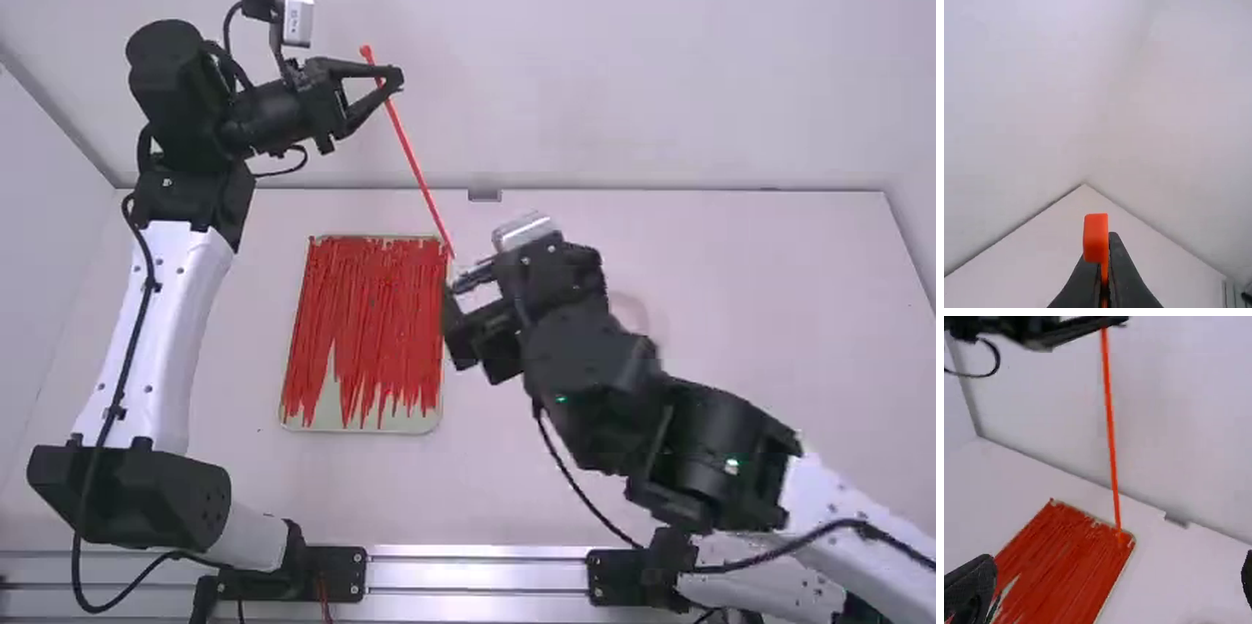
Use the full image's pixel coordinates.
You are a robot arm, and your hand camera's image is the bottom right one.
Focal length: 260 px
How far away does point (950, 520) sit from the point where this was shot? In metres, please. Depth: 0.667 m.
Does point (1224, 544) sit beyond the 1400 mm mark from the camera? nope
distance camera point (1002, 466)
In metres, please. About 0.836 m from the camera.
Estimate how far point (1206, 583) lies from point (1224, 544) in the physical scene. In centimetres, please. Roughly 13.1 cm in a straight line.
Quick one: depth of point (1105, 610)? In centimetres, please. Approximately 51.2 cm.
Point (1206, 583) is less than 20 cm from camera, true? nope
